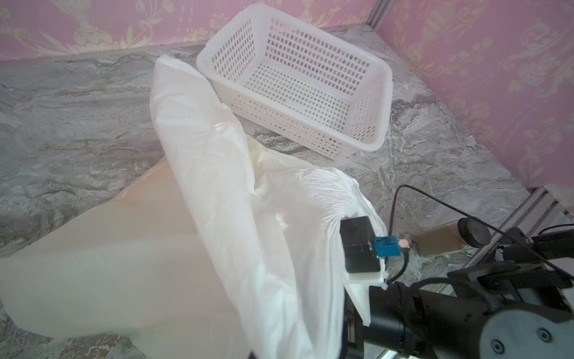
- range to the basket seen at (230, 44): 40.7 cm
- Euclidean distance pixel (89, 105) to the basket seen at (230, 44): 28.9 cm
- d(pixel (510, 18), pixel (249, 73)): 67.3 cm
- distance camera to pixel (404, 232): 40.1 cm
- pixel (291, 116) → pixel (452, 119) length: 56.9 cm
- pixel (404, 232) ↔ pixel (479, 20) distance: 60.8 cm
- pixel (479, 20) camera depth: 55.6 cm
